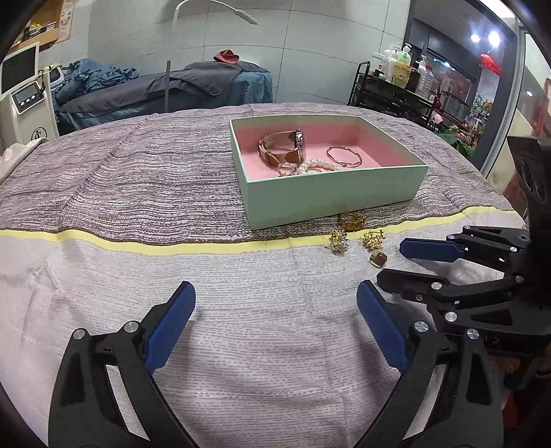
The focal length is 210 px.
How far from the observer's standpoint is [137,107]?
29.45 inches

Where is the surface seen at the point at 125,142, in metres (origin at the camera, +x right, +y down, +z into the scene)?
(-0.258, -0.138, 0.279)

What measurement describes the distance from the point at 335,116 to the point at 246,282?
0.260 m

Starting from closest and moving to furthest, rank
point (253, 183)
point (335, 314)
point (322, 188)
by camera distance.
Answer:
point (335, 314), point (253, 183), point (322, 188)

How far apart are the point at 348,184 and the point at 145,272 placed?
17.7 centimetres

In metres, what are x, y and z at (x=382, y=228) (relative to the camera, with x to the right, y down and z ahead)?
(0.103, 0.006, 0.186)

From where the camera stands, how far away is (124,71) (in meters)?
1.004

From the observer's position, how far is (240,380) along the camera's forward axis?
0.089m

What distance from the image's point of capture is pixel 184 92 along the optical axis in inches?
26.75

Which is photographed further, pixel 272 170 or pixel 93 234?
pixel 272 170

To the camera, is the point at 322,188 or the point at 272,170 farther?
the point at 272,170

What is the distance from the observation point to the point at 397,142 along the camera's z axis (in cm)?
22.0

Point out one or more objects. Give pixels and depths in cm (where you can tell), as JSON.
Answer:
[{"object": "watch", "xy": [285, 146]}, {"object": "yellow band", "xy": [172, 246]}, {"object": "crystal earring", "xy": [339, 240], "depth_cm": 16.7}, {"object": "thin bangle", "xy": [344, 156]}, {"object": "black bottle rack", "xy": [395, 89], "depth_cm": 67.3}, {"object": "treatment bed", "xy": [132, 94], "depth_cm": 72.2}]

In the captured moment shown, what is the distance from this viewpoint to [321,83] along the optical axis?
1.146 metres

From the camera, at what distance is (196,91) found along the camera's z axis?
2.259ft

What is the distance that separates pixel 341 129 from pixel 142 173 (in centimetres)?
28.4

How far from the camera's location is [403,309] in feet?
0.255

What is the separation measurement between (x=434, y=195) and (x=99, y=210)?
402 millimetres
